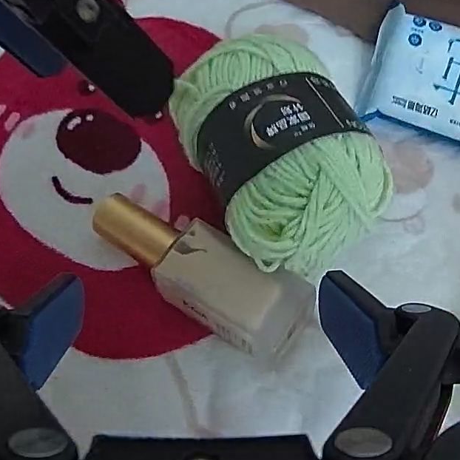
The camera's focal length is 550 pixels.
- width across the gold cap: 2.2 cm
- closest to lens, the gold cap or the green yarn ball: the green yarn ball
